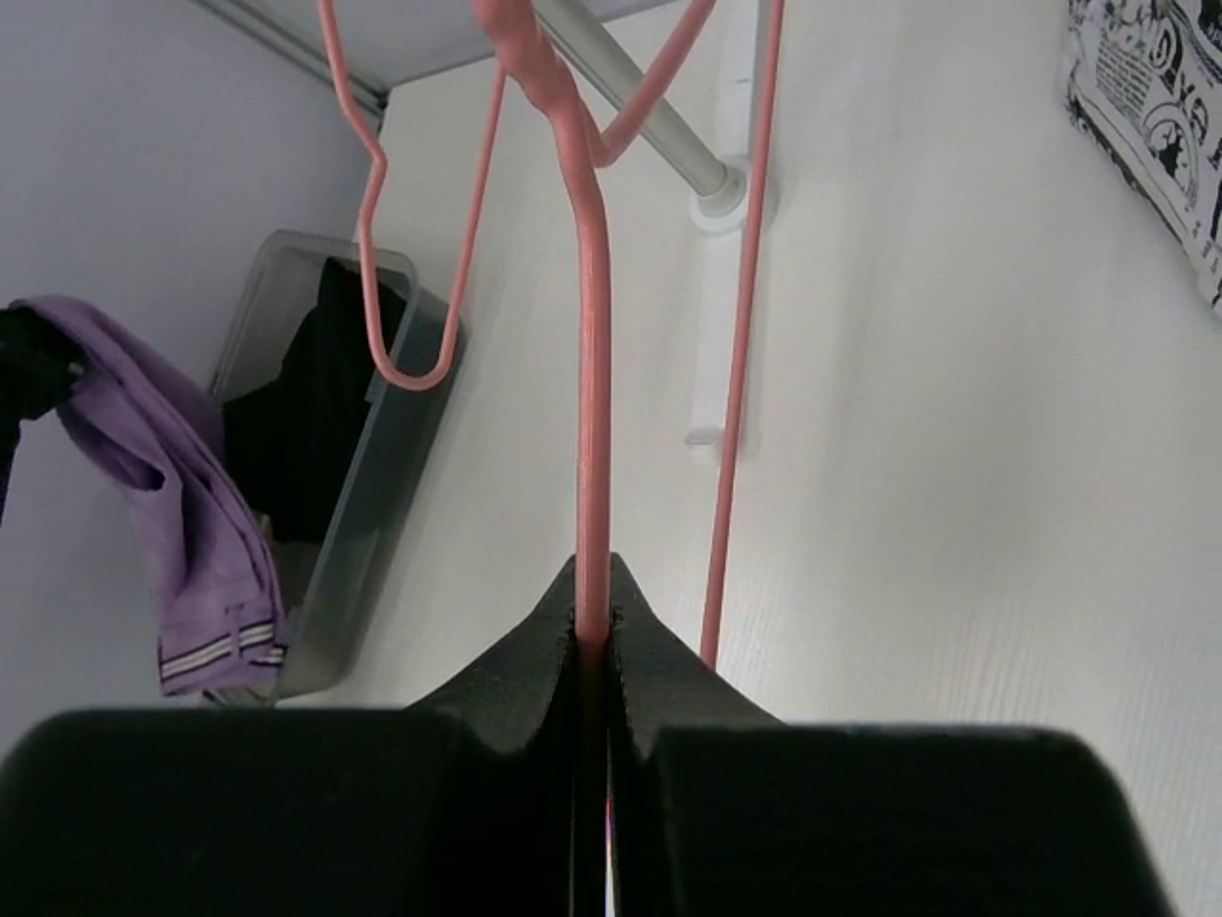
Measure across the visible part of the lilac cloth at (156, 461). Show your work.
Actual size ≈ 31.4 cm
Edge pixels: (98, 309), (241, 682)
Size in the image = √((241 − 98)² + (682 − 309)²) = 399 px
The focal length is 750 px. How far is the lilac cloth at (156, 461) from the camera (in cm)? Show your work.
Distance = focal length × actual size ÷ size in the image = 750 × 31.4 ÷ 399 = 59.0 cm
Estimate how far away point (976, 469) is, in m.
0.401
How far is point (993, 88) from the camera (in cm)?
43.5
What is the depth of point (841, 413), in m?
0.454
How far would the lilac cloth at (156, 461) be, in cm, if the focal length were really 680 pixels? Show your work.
Distance = focal length × actual size ÷ size in the image = 680 × 31.4 ÷ 399 = 53.5 cm
